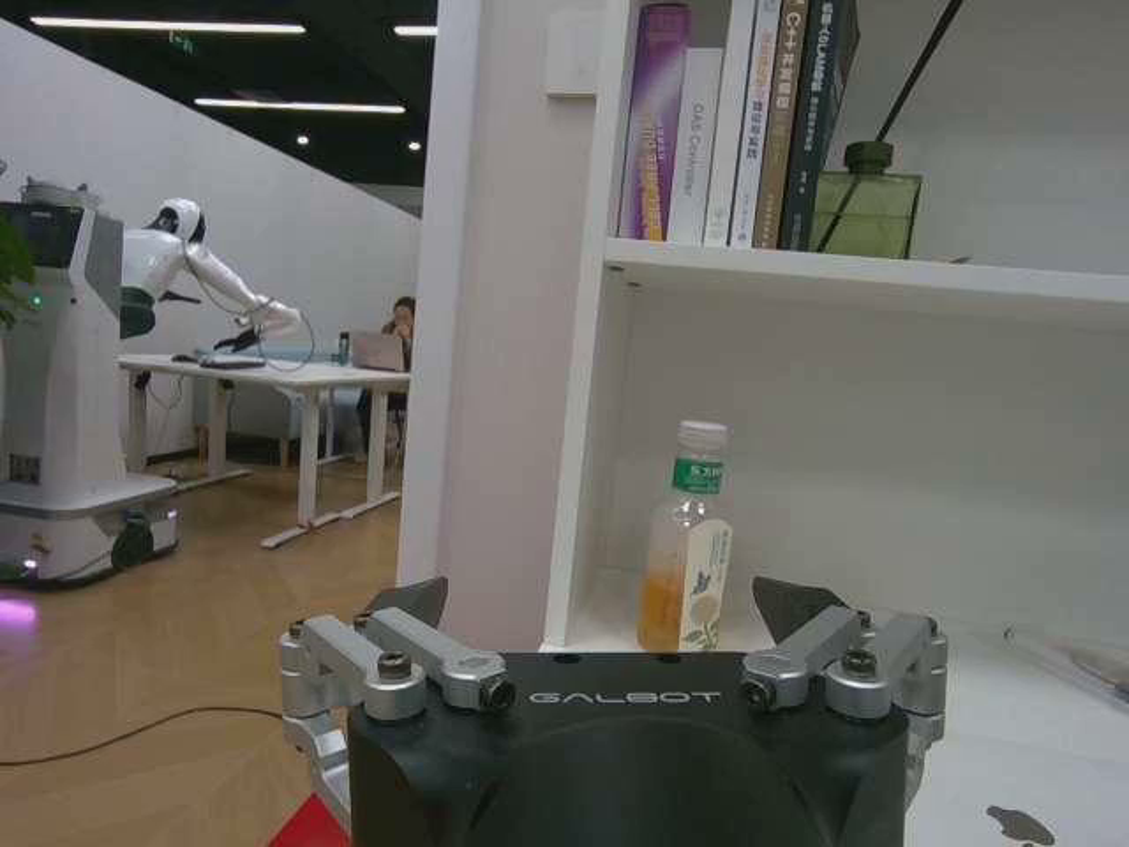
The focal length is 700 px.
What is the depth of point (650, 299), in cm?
78.1
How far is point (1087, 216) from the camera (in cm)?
69.0
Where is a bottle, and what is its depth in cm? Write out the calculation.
Pixel: (692, 537)
Opposite edges: (651, 533), (730, 543)
Size in pixels = √((730 − 651)² + (543 − 533)²) = 80 px
True size ≈ 6.6 cm
Depth = focal length × true size ÷ size in pixels = 700 × 6.6 ÷ 80 = 57.8 cm
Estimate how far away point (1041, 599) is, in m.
0.736
